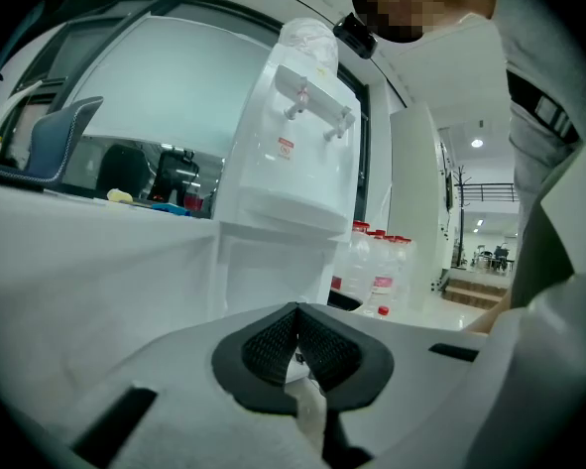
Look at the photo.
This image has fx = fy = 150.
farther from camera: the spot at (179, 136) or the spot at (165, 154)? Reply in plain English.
Looks like the spot at (165, 154).
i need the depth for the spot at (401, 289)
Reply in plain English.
86.8 cm or so.
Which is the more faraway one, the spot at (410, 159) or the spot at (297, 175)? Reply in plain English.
The spot at (410, 159) lies farther out.
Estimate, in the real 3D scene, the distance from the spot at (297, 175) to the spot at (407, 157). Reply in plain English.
It comes to 139.2 cm.
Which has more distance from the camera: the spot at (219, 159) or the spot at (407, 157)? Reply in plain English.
I think the spot at (407, 157).
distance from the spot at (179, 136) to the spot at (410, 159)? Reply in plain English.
My estimate is 174.6 cm.
